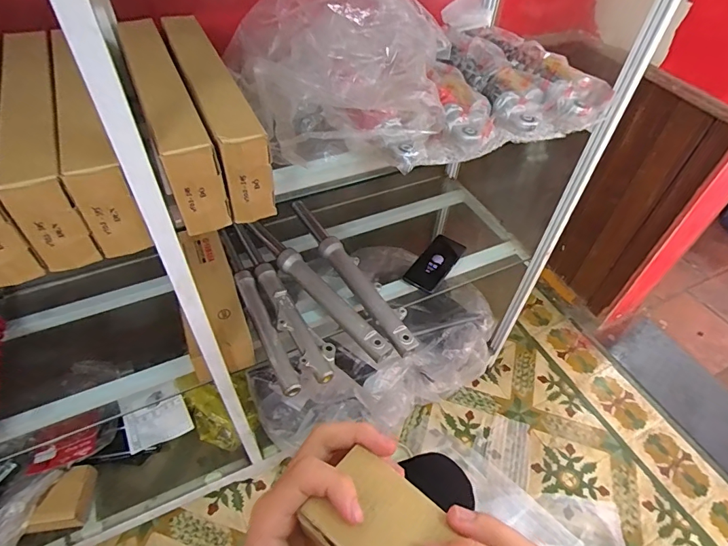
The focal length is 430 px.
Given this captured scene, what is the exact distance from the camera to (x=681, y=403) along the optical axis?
4.242ft

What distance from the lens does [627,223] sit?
1181 millimetres

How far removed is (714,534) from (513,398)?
1.753 ft

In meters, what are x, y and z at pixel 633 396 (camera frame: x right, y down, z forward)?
(0.798, 0.367, 1.277)

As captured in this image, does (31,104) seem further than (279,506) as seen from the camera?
Yes

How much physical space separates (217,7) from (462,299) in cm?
84.0

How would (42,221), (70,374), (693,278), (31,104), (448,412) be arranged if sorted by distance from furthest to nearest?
(693,278)
(448,412)
(70,374)
(31,104)
(42,221)

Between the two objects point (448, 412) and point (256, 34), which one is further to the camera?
point (448, 412)

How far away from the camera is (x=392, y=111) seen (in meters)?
0.601

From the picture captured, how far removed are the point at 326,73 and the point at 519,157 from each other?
89.6cm

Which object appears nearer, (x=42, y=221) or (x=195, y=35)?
(x=42, y=221)

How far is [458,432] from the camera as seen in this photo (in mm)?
1205

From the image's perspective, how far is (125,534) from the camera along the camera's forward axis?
1005mm

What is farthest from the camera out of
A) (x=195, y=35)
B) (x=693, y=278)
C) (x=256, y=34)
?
(x=693, y=278)

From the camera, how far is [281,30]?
0.652 metres

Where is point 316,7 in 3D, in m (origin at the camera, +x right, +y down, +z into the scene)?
(-0.070, -0.391, 0.636)

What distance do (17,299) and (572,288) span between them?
152.2 cm

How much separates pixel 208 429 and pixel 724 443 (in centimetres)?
142.7

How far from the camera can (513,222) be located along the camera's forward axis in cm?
140.7

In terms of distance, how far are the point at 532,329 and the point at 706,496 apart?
0.597 meters

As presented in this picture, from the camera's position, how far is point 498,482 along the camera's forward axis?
111.6cm

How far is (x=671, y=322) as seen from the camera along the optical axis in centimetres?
155.9

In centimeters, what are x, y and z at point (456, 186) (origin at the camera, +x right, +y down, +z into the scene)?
(25.4, -23.9, 118.9)
